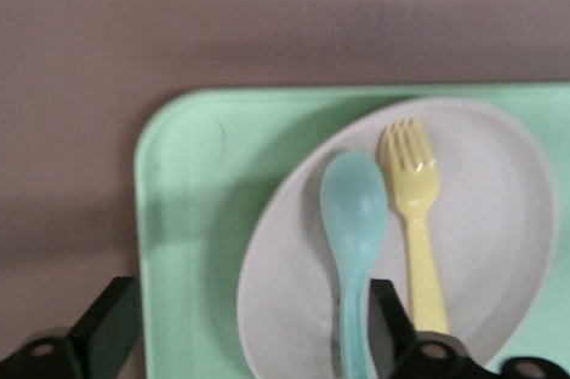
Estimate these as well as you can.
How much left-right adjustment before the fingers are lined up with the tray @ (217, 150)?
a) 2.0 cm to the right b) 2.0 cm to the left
b
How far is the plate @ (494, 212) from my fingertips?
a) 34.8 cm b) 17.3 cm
b
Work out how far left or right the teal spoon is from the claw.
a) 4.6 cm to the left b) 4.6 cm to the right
b
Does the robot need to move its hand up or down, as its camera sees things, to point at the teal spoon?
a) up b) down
a
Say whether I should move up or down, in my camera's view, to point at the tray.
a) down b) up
b
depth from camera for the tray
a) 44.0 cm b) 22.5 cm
b
